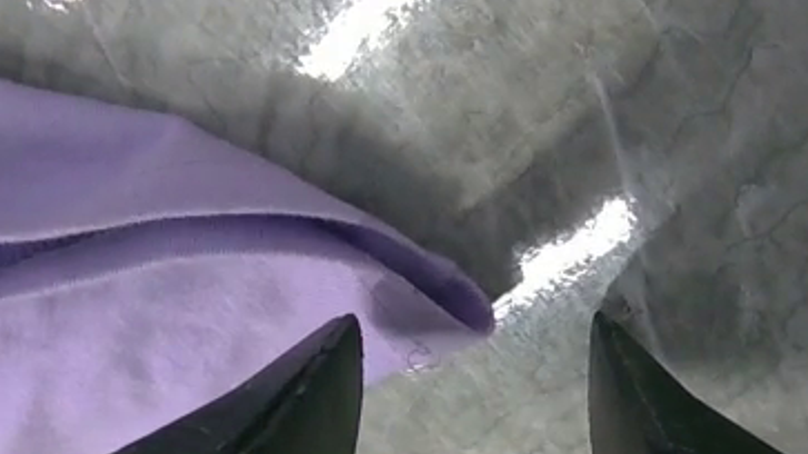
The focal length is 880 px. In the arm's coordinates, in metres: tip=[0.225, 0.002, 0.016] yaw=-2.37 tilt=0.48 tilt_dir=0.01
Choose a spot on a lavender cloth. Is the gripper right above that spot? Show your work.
Lavender cloth: pixel (23, 277)
Where the gripper would land: (481, 329)
Gap right in the picture: about -0.083 m
Gap up in the picture: about 0.003 m
Picture right, in the arm's axes = (cos(yaw), sin(yaw)) = (cos(-2.37), sin(-2.37)) = (-0.717, -0.697)
Picture up, in the arm's axes = (-sin(yaw), cos(yaw)) = (0.697, -0.717)
Move = gap right * picture right + gap up * picture up = -0.083 * (-0.717, -0.697) + 0.003 * (0.697, -0.717) = (0.062, 0.056) m
New position = tip + move = (0.225, 0.002) + (0.062, 0.056) = (0.287, 0.058) m
Length of the move = sqrt(0.062^2 + 0.056^2) = 0.084 m
Lined up (within 0.02 m)? 0.084 >= 0.02, so no
